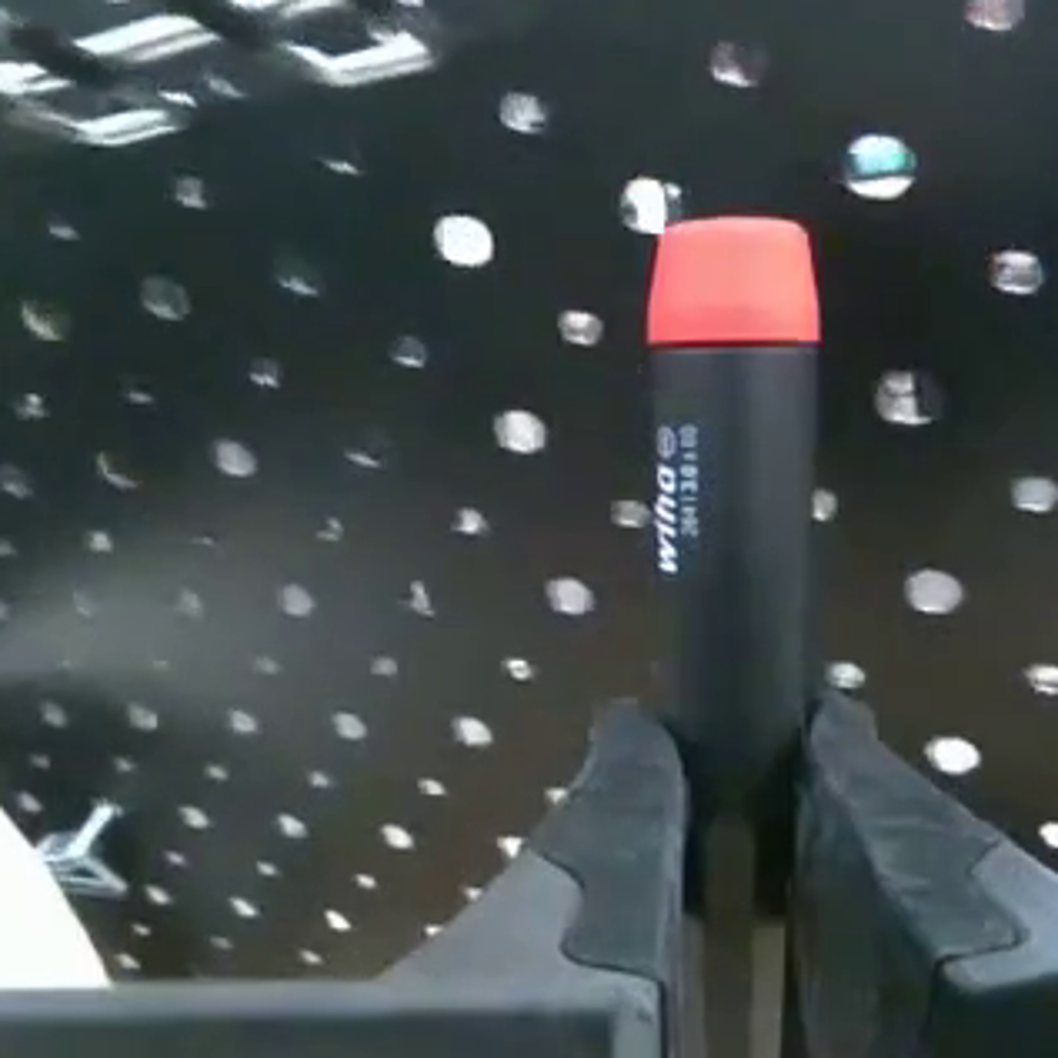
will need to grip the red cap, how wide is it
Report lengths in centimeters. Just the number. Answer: 1.4
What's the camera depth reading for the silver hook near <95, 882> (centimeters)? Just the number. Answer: 23.6
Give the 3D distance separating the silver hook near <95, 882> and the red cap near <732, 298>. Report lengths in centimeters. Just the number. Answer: 21.2
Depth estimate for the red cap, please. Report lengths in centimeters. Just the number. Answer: 9.4
